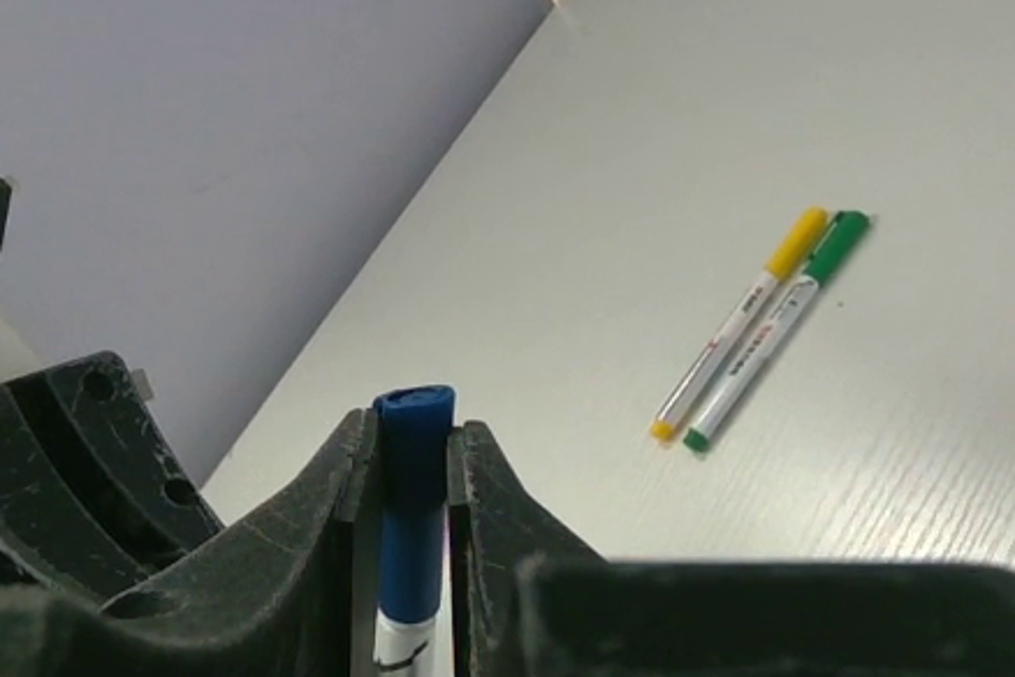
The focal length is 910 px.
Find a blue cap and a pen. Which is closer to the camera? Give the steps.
Blue cap: at (418, 418), depth ≈ 14.3 cm
Pen: at (807, 228), depth ≈ 45.2 cm
Depths: 14.3 < 45.2
Closer: blue cap
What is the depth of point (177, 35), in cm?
75.6
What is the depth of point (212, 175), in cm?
78.7
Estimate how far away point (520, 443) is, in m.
0.514
